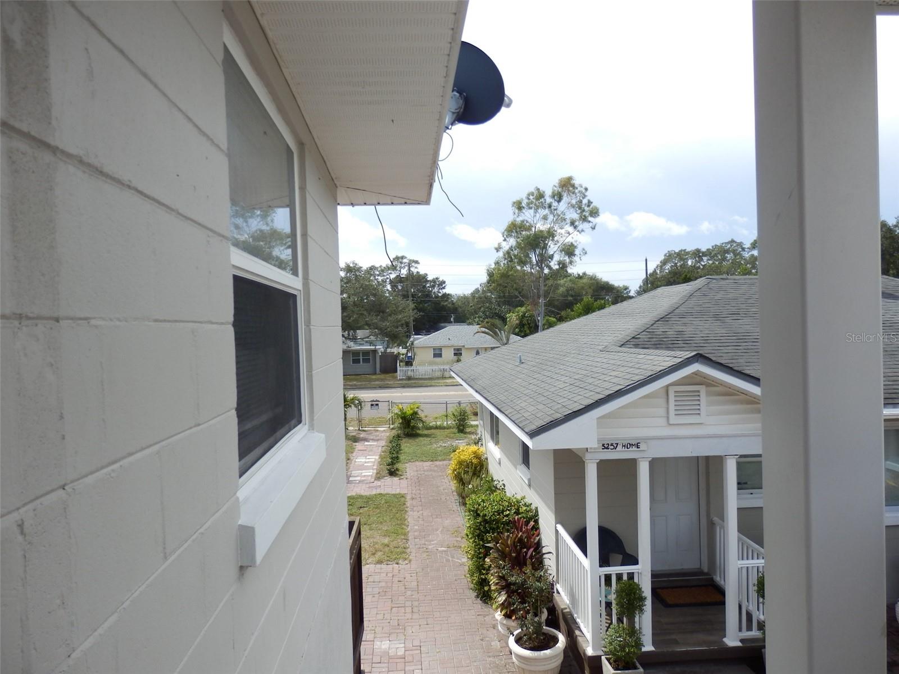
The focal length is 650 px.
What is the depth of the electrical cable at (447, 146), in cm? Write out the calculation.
Edge pixels: (447, 129), (441, 163)
Physical size ≈ 19.4 cm
Apparent size = sqrt((447 - 441)^2 + (163 - 129)^2) = 35 px
Distance from the camera = focal length * physical size / apparent size = 650 * 19.4 / 35 = 360.3 cm
